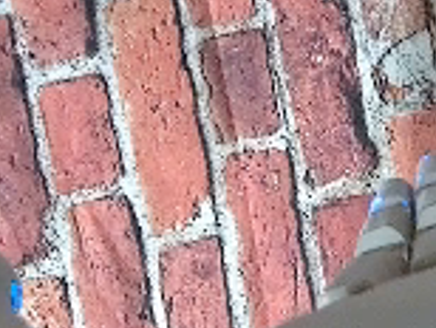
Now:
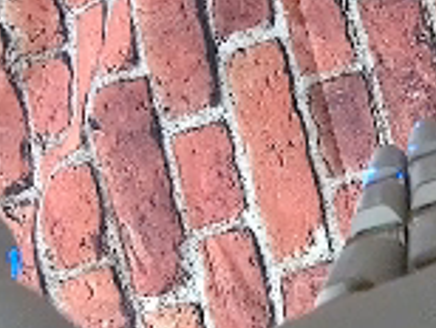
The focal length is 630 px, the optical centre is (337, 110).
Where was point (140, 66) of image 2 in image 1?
[1, 3]
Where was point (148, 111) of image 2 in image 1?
[10, 57]
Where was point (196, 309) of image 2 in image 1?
[61, 284]
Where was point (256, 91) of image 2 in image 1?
[139, 42]
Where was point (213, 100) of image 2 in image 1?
[89, 49]
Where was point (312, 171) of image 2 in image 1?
[201, 135]
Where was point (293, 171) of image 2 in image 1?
[178, 134]
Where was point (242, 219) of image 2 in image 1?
[118, 185]
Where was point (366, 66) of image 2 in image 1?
[267, 23]
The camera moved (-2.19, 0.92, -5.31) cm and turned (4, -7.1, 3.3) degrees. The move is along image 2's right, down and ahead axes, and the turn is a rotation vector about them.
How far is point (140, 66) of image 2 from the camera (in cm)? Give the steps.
Same point in image 1: (1, 3)
Lens distortion: small, but non-square pixels can throw off triangulation
Estimated depth ≈ 60.0 cm
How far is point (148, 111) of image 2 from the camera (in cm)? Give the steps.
Same point in image 1: (10, 57)
Lens distortion: small, but non-square pixels can throw off triangulation
Estimated depth ≈ 59.6 cm
